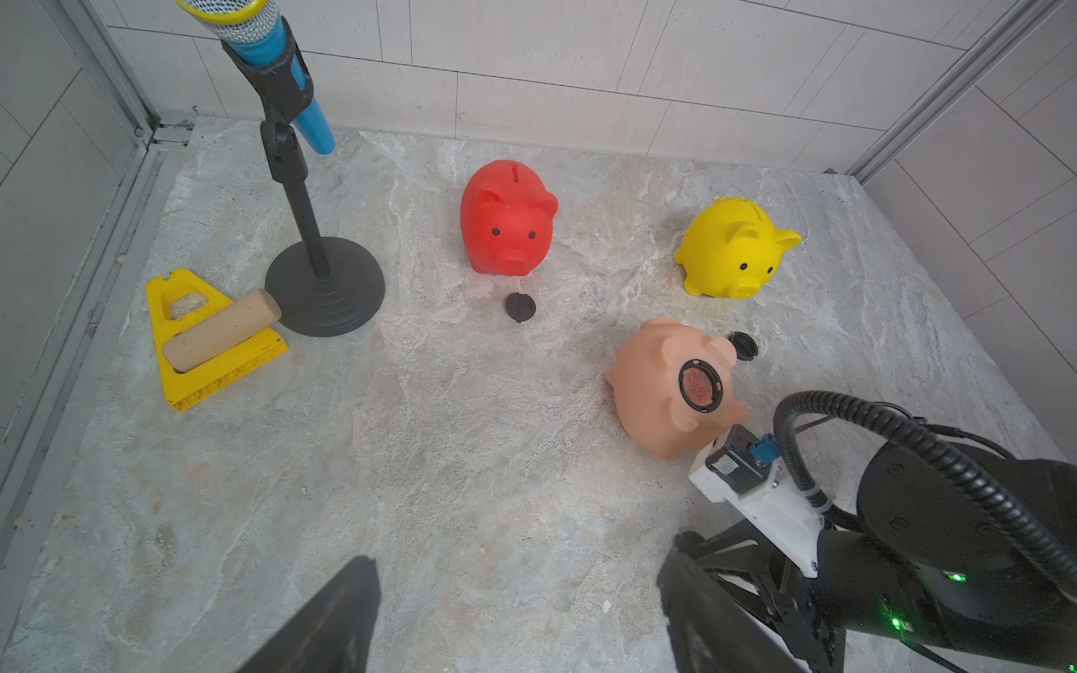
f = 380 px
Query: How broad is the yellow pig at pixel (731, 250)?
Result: 10.9 cm
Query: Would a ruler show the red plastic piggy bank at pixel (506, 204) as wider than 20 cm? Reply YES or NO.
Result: NO
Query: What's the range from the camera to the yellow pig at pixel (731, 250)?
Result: 43.0 cm
